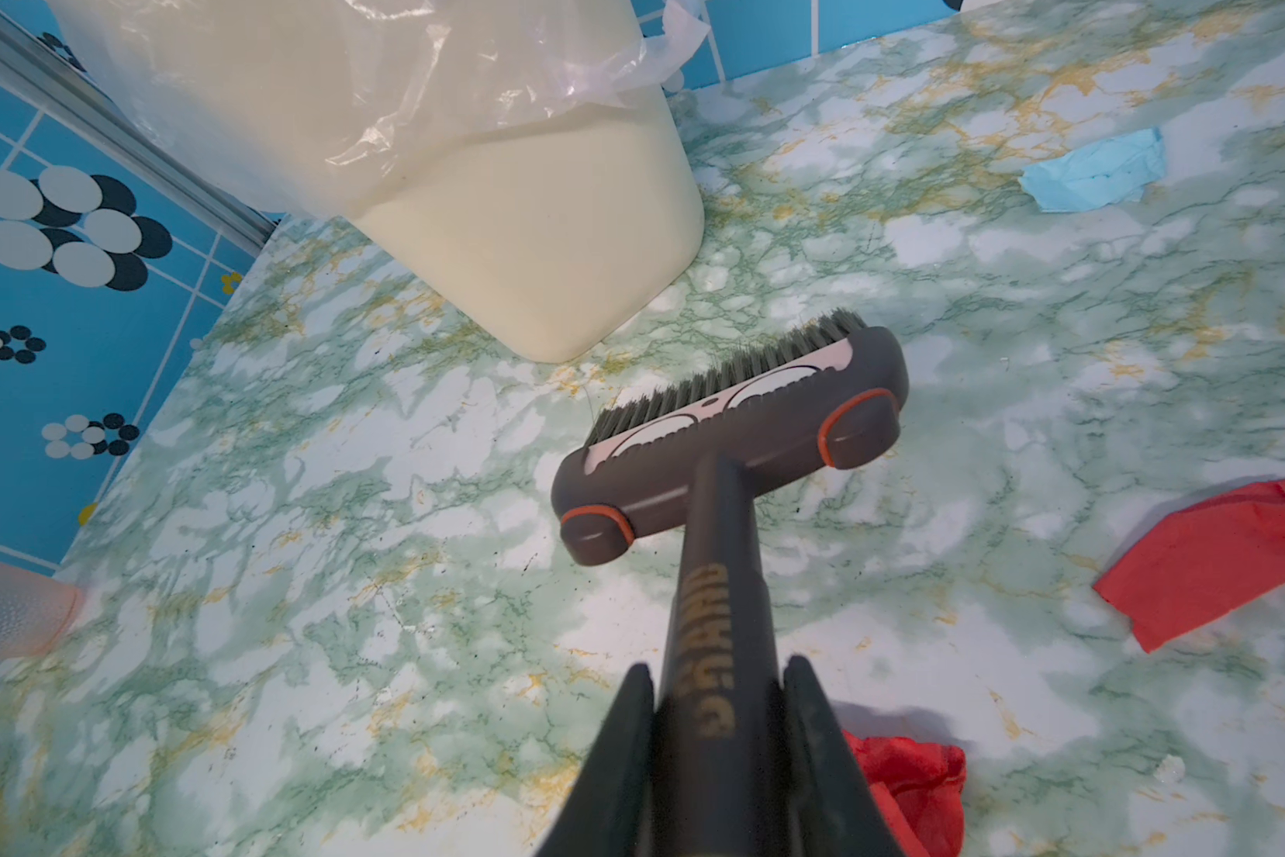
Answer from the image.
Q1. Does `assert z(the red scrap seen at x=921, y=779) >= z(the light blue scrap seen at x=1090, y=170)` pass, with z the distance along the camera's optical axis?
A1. no

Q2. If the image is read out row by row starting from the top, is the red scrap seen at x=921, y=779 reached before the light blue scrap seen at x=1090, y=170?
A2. no

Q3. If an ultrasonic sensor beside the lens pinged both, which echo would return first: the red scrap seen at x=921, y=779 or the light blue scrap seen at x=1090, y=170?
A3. the red scrap

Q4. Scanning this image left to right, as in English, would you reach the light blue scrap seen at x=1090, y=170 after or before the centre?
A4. after

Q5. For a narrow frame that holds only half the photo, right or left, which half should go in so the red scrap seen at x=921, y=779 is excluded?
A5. left

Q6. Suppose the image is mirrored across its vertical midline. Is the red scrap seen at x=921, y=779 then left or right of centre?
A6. left

